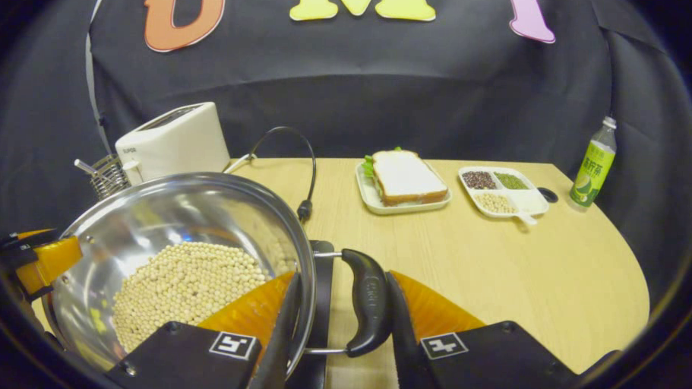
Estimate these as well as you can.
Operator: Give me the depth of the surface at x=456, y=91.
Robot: 20.8 in or so.
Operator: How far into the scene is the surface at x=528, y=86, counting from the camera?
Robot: 19.1 in from the camera.
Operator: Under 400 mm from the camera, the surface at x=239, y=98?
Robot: no
